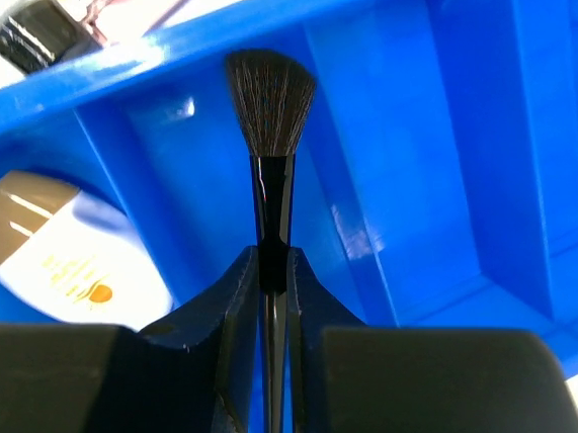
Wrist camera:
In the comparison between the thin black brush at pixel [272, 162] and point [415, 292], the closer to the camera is the thin black brush at pixel [272, 162].
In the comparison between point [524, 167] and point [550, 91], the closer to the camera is point [524, 167].
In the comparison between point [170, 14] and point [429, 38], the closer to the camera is point [170, 14].
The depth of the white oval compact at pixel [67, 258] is 17.2 centimetres.
